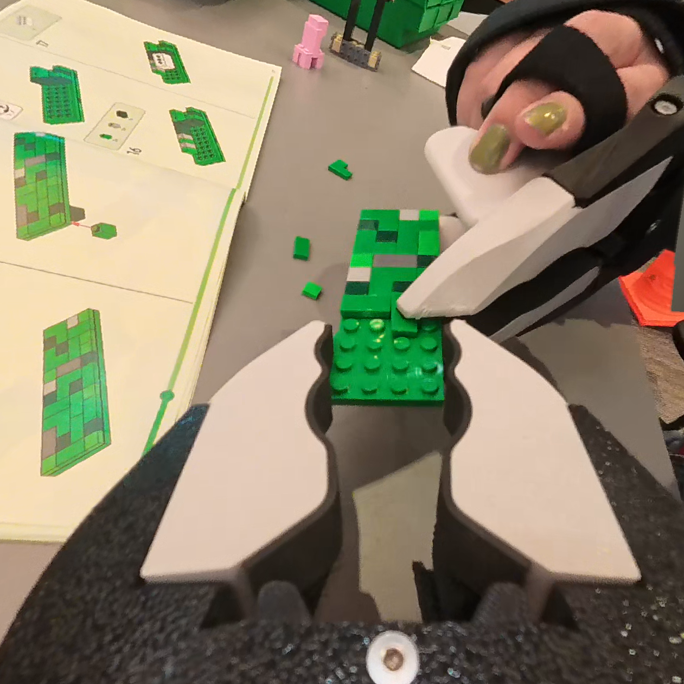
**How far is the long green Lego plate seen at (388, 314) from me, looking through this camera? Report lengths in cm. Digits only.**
13

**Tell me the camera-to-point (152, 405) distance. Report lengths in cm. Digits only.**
17

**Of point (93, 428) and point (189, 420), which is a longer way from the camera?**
point (93, 428)

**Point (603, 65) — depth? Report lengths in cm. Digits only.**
13

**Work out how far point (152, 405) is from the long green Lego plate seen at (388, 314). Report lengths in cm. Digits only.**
10

